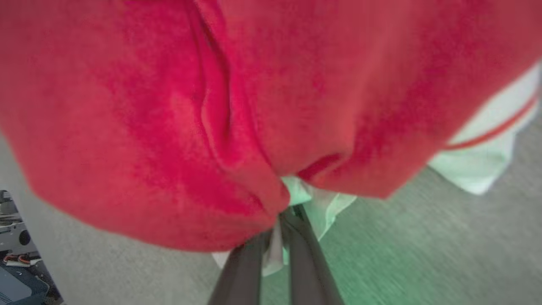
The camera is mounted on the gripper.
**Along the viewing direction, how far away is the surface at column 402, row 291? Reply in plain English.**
The z-distance from the camera to the surface at column 402, row 291 is 9 cm.

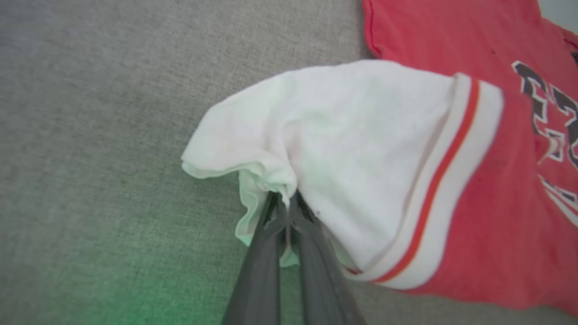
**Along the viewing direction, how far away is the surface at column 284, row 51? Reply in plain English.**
The z-distance from the camera to the surface at column 284, row 51 is 11 cm.

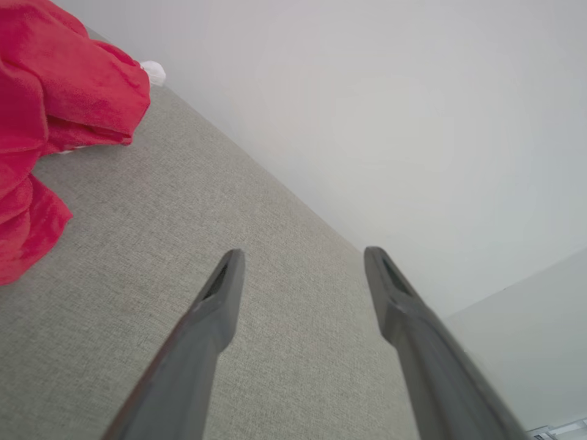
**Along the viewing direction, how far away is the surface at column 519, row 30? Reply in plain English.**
The z-distance from the camera to the surface at column 519, row 30 is 44 cm.

